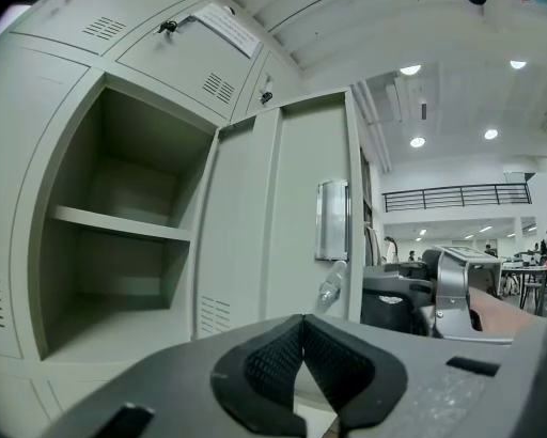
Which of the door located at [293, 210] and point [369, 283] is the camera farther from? door located at [293, 210]
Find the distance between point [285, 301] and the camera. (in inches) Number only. 6.6
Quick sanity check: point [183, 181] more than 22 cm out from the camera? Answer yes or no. yes
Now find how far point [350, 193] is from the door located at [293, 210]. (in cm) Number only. 6.9
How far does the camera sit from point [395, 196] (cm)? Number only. 510.7
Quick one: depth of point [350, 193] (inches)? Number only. 6.2
